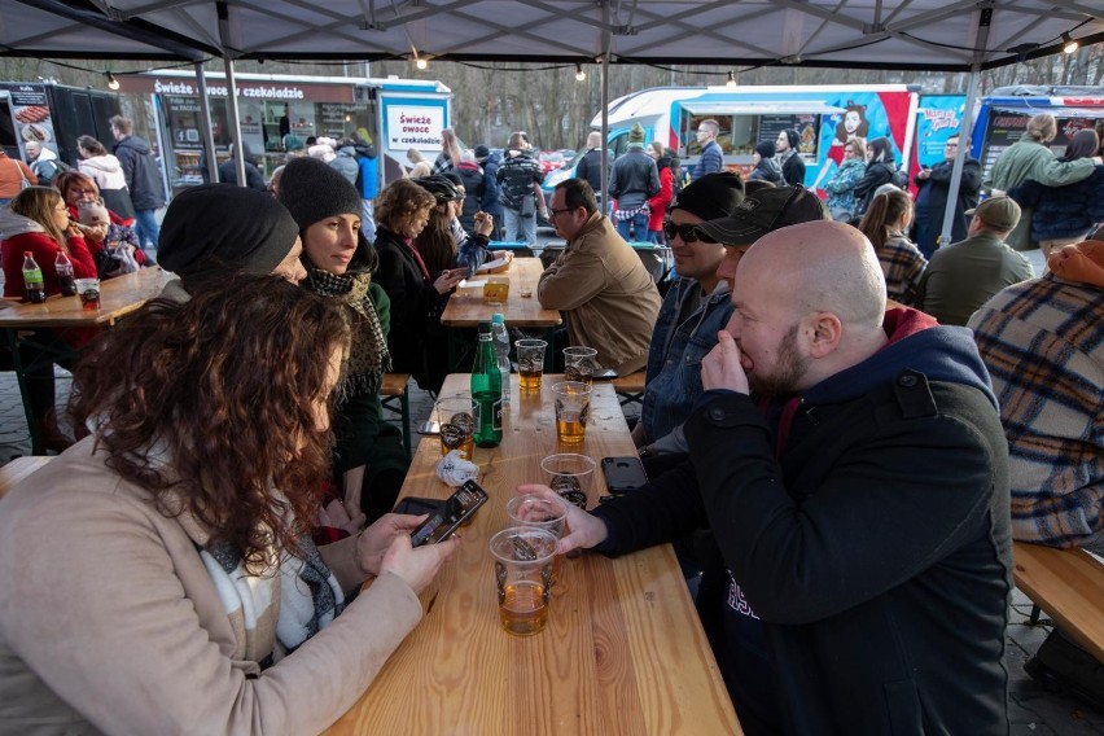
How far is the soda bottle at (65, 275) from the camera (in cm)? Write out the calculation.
Edges: (59, 249), (71, 296)
Real span across the view ≈ 32.2 cm
Apparent span = √((71 − 59)² + (296 − 249)²) = 49 px
Focal length ≈ 650 px
Distance from the camera = focal length × real span / apparent span = 650 × 32.2 / 49 = 427.1 cm
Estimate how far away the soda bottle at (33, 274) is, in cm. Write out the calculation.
Edges: (29, 250), (36, 303)
Real span across the view ≈ 33.4 cm
Apparent span = √((36 − 29)² + (303 − 250)²) = 53 px
Distance from the camera = focal length × real span / apparent span = 650 × 33.4 / 53 = 409.6 cm
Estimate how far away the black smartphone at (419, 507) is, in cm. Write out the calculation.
Edges: (396, 504), (442, 508)
Real span across the view ≈ 11.4 cm
Apparent span = √((442 − 396)² + (508 − 504)²) = 46 px
Distance from the camera = focal length × real span / apparent span = 650 × 11.4 / 46 = 161.1 cm
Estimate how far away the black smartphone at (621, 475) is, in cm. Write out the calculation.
Edges: (603, 475), (646, 475)
Real span across the view ≈ 12.6 cm
Apparent span = 646 − 603 = 43 px
Distance from the camera = focal length × real span / apparent span = 650 × 12.6 / 43 = 190.5 cm
